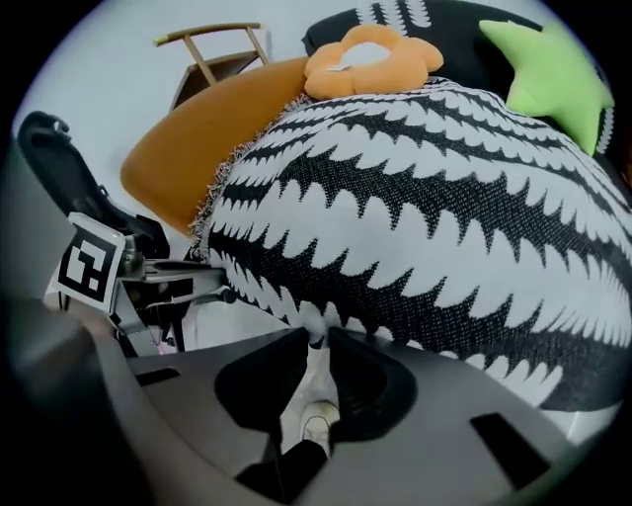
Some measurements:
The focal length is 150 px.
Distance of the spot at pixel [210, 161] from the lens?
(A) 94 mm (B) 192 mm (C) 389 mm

B

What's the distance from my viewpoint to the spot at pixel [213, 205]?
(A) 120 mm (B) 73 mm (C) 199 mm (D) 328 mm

C

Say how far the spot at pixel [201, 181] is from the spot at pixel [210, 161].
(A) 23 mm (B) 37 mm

B

